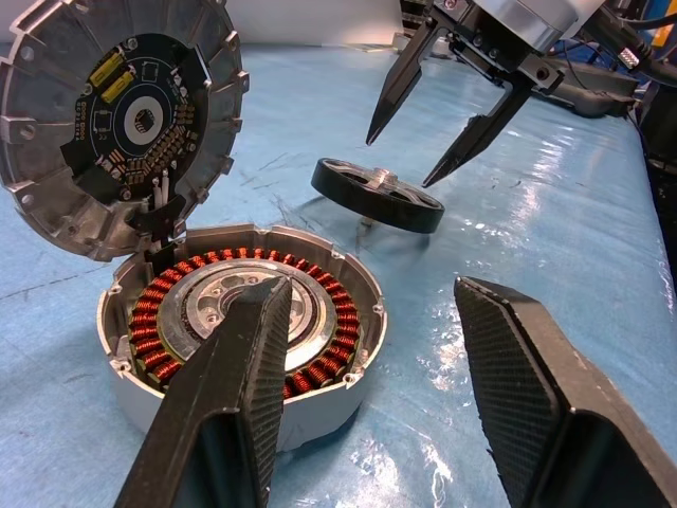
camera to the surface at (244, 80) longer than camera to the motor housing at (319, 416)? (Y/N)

Y

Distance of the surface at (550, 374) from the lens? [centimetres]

Around 6.6 centimetres.

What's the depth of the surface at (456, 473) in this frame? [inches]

Approximately 5.4 inches.

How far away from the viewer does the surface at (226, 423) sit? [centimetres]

Its depth is about 6.2 centimetres.

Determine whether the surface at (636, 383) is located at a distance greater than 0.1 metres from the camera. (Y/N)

Y

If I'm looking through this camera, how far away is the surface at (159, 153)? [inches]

The surface at (159, 153) sits about 5.7 inches away.

